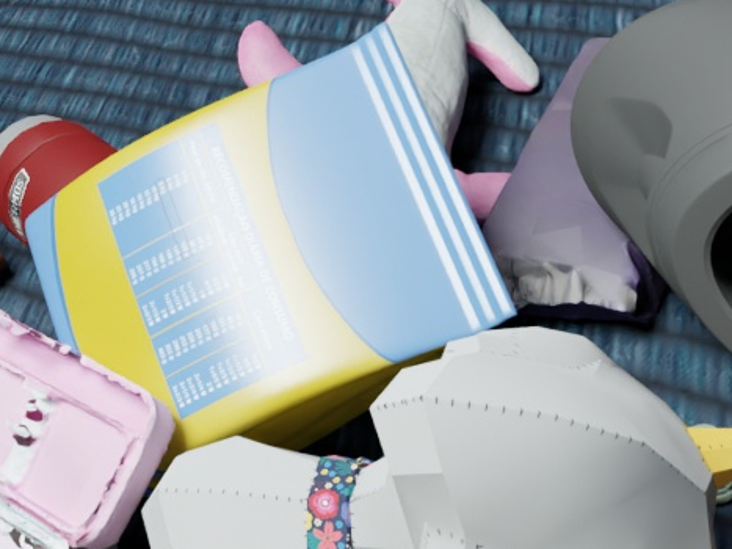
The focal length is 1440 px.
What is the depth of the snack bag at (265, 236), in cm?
68.5
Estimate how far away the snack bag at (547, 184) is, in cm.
76.1
